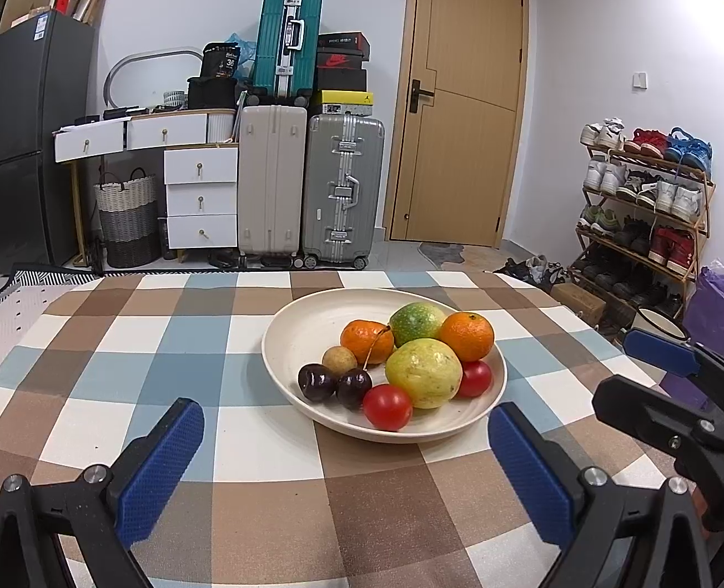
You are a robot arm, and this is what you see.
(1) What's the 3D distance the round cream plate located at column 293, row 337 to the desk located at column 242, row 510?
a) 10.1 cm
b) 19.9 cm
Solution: b
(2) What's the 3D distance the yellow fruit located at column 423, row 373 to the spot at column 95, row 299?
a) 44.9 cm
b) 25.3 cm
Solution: a
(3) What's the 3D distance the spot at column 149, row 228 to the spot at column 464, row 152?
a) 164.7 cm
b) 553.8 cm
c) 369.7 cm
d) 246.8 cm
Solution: d
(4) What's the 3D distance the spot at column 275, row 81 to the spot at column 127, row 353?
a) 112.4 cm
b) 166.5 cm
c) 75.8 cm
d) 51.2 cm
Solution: b
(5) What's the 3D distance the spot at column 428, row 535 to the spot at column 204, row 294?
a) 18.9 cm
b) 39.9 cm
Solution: b
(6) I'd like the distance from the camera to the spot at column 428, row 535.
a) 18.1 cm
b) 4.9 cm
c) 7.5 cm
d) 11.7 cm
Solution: a
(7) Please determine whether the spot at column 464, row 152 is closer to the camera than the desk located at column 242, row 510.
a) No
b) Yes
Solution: a
